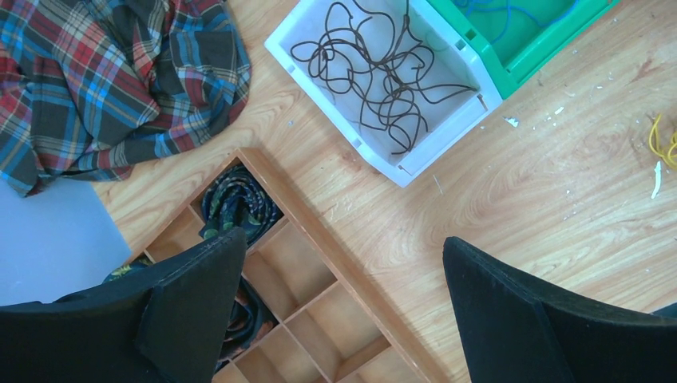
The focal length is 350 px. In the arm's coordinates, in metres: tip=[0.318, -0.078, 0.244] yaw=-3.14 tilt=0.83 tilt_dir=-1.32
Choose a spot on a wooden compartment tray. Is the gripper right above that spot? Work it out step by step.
Wooden compartment tray: pixel (342, 339)
Spot straight below the gripper: (399, 197)
Error right in the image: about -0.060 m
Error up in the image: about -0.171 m
Image right, in the arm's axes = (cos(yaw), sin(yaw)) = (cos(-3.14), sin(-3.14)) = (-1.000, -0.002)
Image up, in the arm's axes = (-sin(yaw), cos(yaw)) = (0.002, -1.000)
Move = error right * image right + error up * image up = -0.060 * (-1.000, -0.002) + (-0.171) * (0.002, -1.000) = (0.060, 0.171) m
Target = tip + move = (0.318, -0.078) + (0.060, 0.171) = (0.378, 0.093) m
Length of the move = sqrt(0.060^2 + 0.171^2) = 0.181 m
Lined up (within 0.02 m)? 0.181 >= 0.02, so no
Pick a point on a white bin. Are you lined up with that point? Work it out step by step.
White bin: pixel (452, 116)
Spot straight below the gripper: (399, 197)
Error right in the image: about 0.049 m
Error up in the image: about 0.078 m
Image right, in the arm's axes = (cos(yaw), sin(yaw)) = (cos(-3.14), sin(-3.14)) = (-1.000, -0.002)
Image up, in the arm's axes = (-sin(yaw), cos(yaw)) = (0.002, -1.000)
Move = error right * image right + error up * image up = 0.049 * (-1.000, -0.002) + 0.078 * (0.002, -1.000) = (-0.049, -0.078) m
Target = tip + move = (0.318, -0.078) + (-0.049, -0.078) = (0.269, -0.156) m
Length of the move = sqrt((-0.049)^2 + (-0.078)^2) = 0.092 m
Lined up (within 0.02 m)? 0.092 >= 0.02, so no
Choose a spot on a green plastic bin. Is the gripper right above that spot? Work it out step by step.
Green plastic bin: pixel (534, 52)
Spot straight below the gripper: (399, 197)
Error right in the image: about 0.113 m
Error up in the image: about 0.130 m
Image right, in the arm's axes = (cos(yaw), sin(yaw)) = (cos(-3.14), sin(-3.14)) = (-1.000, -0.002)
Image up, in the arm's axes = (-sin(yaw), cos(yaw)) = (0.002, -1.000)
Move = error right * image right + error up * image up = 0.113 * (-1.000, -0.002) + 0.130 * (0.002, -1.000) = (-0.113, -0.130) m
Target = tip + move = (0.318, -0.078) + (-0.113, -0.130) = (0.205, -0.208) m
Length of the move = sqrt((-0.113)^2 + (-0.130)^2) = 0.172 m
Lined up (within 0.02 m)? 0.172 >= 0.02, so no
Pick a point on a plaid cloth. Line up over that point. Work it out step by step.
Plaid cloth: pixel (125, 69)
Spot straight below the gripper: (399, 197)
Error right in the image: about -0.294 m
Error up in the image: about 0.131 m
Image right, in the arm's axes = (cos(yaw), sin(yaw)) = (cos(-3.14), sin(-3.14)) = (-1.000, -0.002)
Image up, in the arm's axes = (-sin(yaw), cos(yaw)) = (0.002, -1.000)
Move = error right * image right + error up * image up = -0.294 * (-1.000, -0.002) + 0.131 * (0.002, -1.000) = (0.294, -0.130) m
Target = tip + move = (0.318, -0.078) + (0.294, -0.130) = (0.612, -0.208) m
Length of the move = sqrt(0.294^2 + (-0.130)^2) = 0.321 m
Lined up before moving (within 0.02 m)? 0.321 >= 0.02, so no
